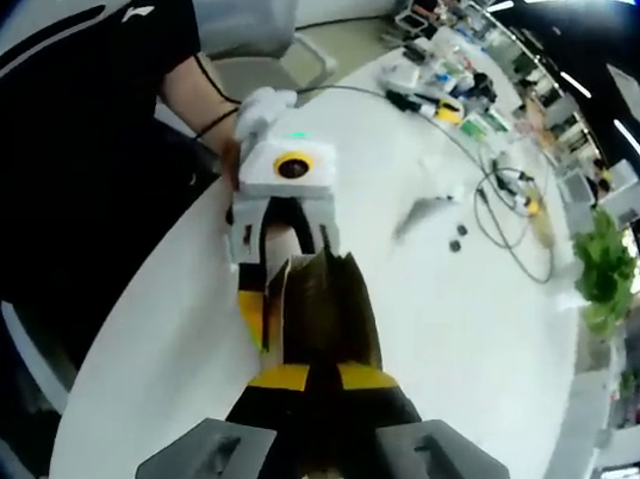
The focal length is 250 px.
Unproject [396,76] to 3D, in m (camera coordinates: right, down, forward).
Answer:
(0.174, -0.373, 0.472)

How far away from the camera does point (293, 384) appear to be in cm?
8.8

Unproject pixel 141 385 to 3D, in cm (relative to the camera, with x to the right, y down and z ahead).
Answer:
(-18.5, 14.9, 17.9)

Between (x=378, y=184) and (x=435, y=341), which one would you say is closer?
(x=435, y=341)

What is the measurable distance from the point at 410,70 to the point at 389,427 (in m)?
0.64

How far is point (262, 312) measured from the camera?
0.591 feet

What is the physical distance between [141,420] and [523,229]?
88.0cm

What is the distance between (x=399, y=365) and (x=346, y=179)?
0.881 feet

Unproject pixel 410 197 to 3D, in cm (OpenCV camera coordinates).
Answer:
(15.0, -7.1, 39.8)

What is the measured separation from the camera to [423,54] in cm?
72.9

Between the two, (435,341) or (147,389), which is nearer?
(147,389)

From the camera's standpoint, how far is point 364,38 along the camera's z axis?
8.825 ft

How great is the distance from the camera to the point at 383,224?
1.165 ft

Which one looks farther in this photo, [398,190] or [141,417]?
[398,190]

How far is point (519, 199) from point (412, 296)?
1.731ft

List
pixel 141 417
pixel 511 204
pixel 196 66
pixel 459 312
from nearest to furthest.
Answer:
pixel 141 417, pixel 196 66, pixel 459 312, pixel 511 204

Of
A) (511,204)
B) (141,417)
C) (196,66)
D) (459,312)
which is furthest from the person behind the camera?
(511,204)

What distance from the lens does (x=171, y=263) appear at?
23.7 centimetres

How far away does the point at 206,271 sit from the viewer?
0.25 metres

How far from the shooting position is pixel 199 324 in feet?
0.74

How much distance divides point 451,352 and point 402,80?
550 mm

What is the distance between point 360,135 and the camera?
0.41 meters

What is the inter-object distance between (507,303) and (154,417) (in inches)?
24.11
